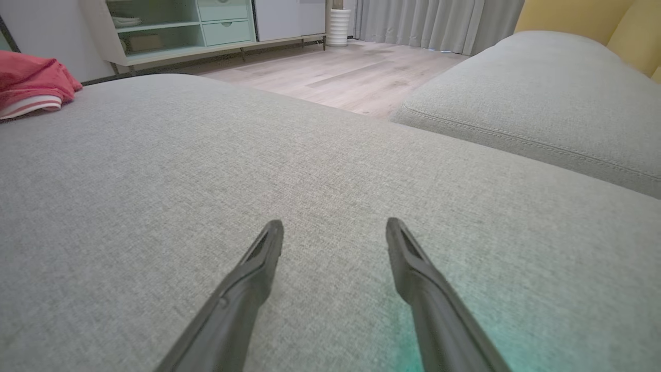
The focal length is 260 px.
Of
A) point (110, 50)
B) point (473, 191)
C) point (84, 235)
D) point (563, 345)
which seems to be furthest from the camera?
point (110, 50)

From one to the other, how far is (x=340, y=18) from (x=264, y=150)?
331.0cm

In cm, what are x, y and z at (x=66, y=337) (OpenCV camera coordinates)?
(-10.0, 4.9, 9.0)

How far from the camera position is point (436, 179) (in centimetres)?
17.2

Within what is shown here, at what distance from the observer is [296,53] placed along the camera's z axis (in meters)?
2.615

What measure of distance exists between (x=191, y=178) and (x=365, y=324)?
0.459 ft

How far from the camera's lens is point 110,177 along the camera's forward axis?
6.57 inches

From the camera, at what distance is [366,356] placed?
0.086 meters

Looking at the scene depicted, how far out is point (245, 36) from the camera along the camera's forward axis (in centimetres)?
200.2

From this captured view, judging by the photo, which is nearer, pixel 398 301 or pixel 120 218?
pixel 398 301

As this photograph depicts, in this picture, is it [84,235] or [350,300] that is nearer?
[350,300]

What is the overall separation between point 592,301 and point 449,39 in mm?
3616

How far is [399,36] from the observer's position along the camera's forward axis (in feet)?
10.488

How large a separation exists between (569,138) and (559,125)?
28 millimetres

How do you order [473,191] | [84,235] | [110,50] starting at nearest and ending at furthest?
[84,235] < [473,191] < [110,50]

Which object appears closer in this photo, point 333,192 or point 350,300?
point 350,300

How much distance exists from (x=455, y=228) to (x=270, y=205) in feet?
0.331

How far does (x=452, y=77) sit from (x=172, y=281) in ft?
1.990

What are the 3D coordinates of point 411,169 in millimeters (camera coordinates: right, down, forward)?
(57, -26, 182)

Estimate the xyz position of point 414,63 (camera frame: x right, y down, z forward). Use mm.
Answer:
(788, -1343, 2364)

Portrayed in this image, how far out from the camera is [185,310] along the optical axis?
0.098 metres

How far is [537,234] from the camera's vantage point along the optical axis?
0.133 metres

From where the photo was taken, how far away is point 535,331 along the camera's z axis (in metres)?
0.093
